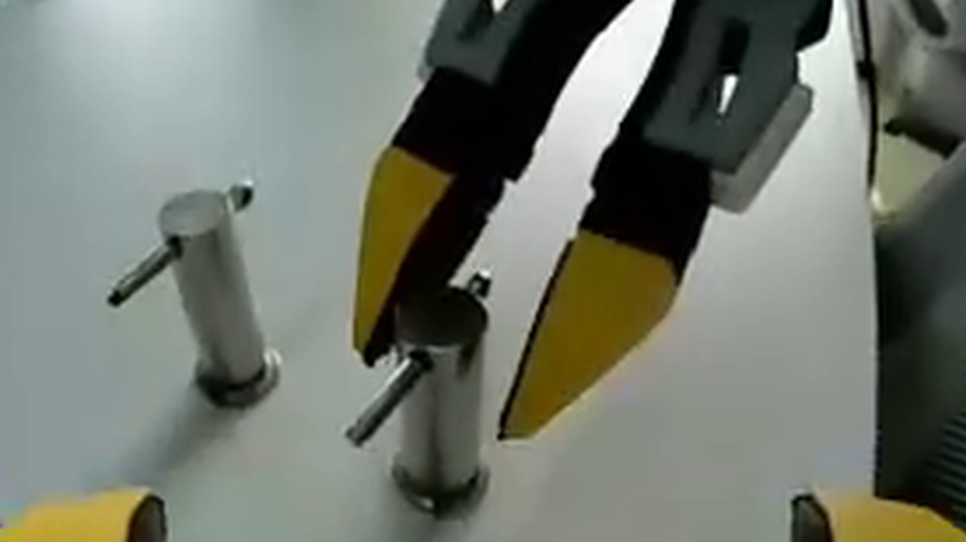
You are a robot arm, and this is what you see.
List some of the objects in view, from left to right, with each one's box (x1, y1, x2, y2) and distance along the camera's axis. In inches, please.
metal cylinder with pin: [108, 182, 280, 409]; 7.9 in
metal cylinder with pin: [346, 273, 490, 518]; 5.9 in

